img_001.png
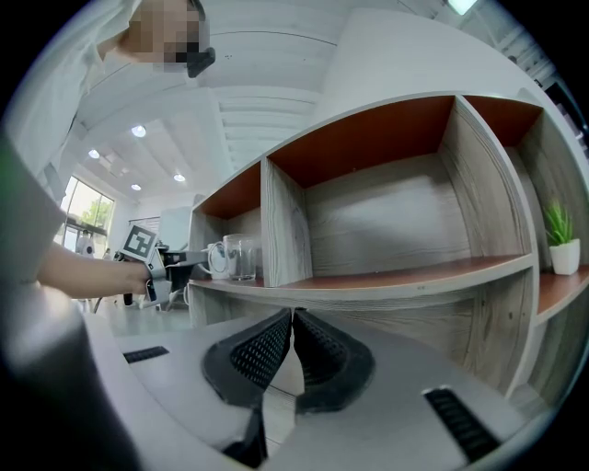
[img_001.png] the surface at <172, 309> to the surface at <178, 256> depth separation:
73.9 inches
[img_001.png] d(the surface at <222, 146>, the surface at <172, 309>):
124.4 inches
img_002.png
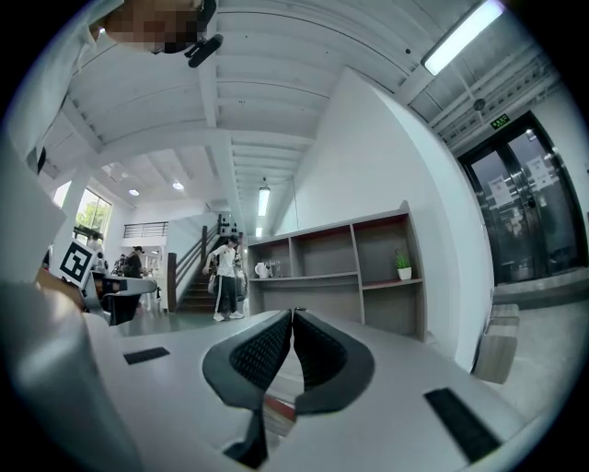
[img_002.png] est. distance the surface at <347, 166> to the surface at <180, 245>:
159.3 inches
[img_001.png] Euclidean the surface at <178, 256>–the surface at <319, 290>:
12.3 inches
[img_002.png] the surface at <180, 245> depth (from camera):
120.3 inches
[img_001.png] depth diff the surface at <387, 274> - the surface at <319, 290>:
1.5 inches
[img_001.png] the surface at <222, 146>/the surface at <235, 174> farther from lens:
The surface at <222, 146>
